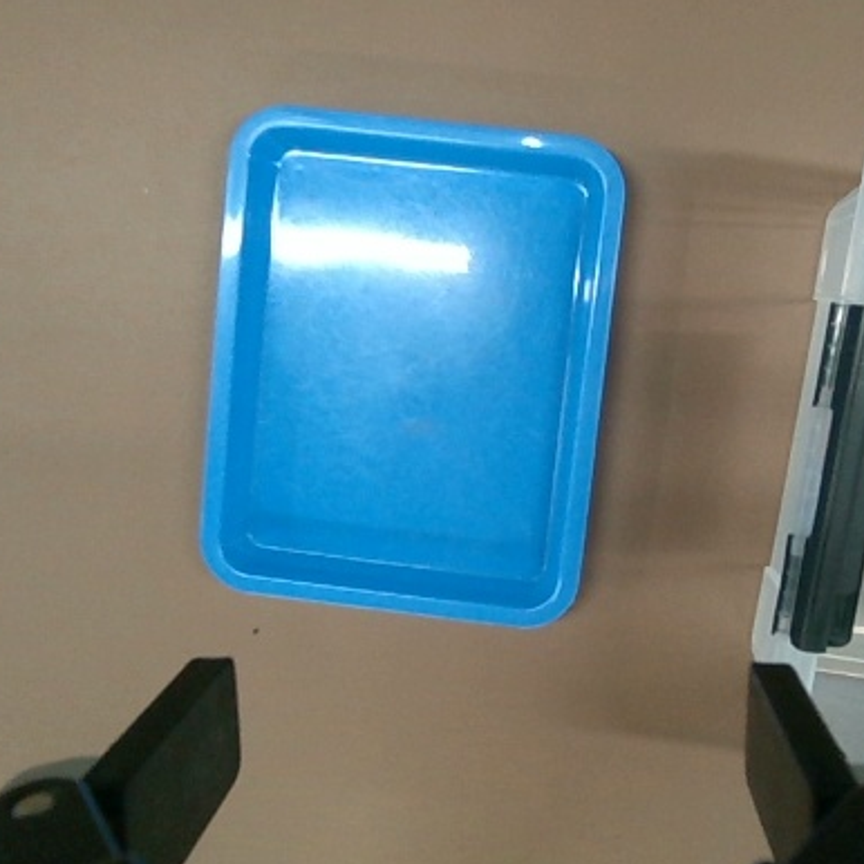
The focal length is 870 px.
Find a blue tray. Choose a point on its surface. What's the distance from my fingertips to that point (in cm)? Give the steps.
Where the fingertips would meet: pixel (491, 713), depth ≈ 16.4 cm
Blue tray: pixel (417, 285), depth ≈ 60.1 cm
Forward = object depth − fingertip depth = 60.1 − 16.4 = 43.7 cm
Right of the fingertips ≈ -7.9 cm
Down from the fingertips ≈ -13.2 cm
Distance = √(forward² + right² + down²) = √(43.7² + (-7.9)² + (-13.2)²) = 46.3 cm
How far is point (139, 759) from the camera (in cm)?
11.6
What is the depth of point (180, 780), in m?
0.127
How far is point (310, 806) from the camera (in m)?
0.644
